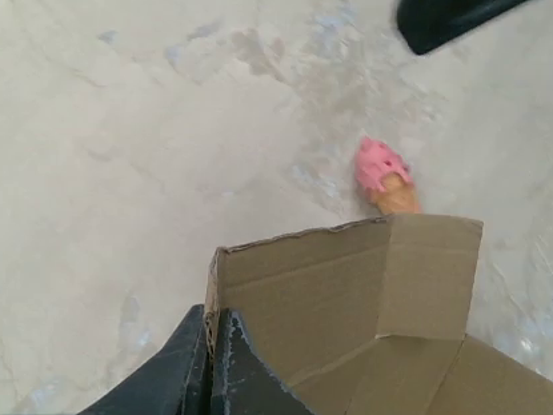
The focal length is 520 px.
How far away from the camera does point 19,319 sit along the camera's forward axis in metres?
0.360

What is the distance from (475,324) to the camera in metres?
0.350

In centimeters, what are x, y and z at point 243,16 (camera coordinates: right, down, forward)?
(-3.2, -17.9, 49.7)

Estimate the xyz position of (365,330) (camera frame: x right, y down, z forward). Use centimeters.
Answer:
(3.8, 5.2, 21.9)

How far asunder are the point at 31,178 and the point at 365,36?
1.035ft

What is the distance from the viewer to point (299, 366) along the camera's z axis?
18.8 cm

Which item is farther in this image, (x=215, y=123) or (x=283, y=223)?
(x=215, y=123)

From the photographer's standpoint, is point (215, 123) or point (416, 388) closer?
point (416, 388)

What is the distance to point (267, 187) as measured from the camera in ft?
1.334

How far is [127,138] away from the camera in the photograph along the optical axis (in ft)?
1.423

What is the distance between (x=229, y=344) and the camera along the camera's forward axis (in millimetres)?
110

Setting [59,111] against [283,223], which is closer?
[283,223]

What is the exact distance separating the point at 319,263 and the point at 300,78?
305 mm

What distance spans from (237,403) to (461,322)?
17.7 cm

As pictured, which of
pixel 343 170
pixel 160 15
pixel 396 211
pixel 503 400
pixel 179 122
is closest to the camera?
pixel 503 400

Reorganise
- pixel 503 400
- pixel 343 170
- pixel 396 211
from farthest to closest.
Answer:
pixel 343 170 > pixel 396 211 > pixel 503 400

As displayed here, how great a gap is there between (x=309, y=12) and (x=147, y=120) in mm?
186

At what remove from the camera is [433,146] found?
16.52 inches

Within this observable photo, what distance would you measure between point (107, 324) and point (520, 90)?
0.378 m

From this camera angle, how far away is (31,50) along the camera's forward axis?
48.8cm

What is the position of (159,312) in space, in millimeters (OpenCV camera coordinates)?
(-83, 74, 360)

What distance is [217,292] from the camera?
0.469ft

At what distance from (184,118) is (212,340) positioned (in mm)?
351
